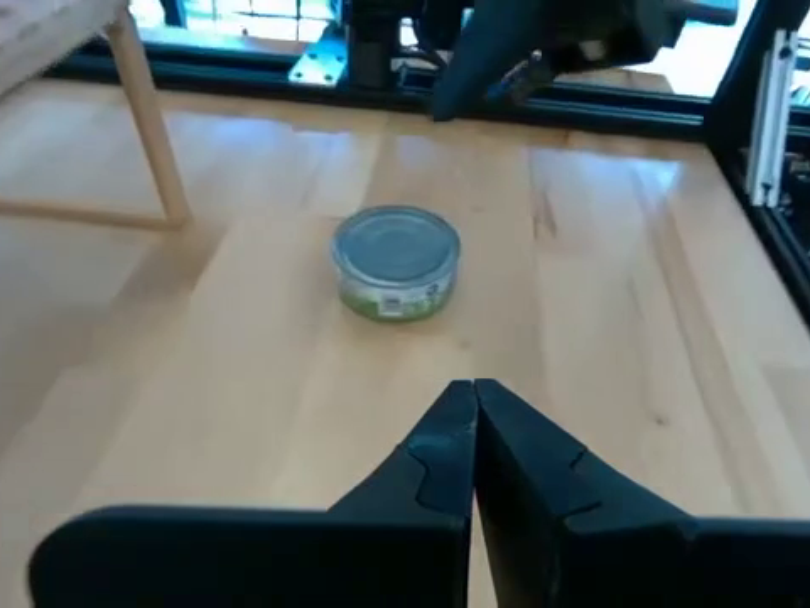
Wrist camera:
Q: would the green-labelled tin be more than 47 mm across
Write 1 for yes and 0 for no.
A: 1
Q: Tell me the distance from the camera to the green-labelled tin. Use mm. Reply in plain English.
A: From the viewpoint of this photo, the green-labelled tin is 363 mm away.
